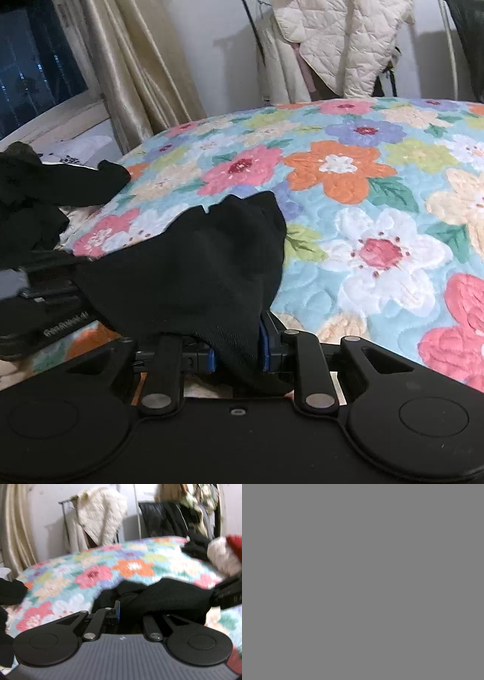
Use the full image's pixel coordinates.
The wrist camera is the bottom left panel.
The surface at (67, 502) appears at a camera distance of 88.7 centimetres.
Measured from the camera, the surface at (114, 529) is 93.4 centimetres away.
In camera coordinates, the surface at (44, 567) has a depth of 63.3 centimetres.
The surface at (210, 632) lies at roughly 5.1 centimetres from the camera.
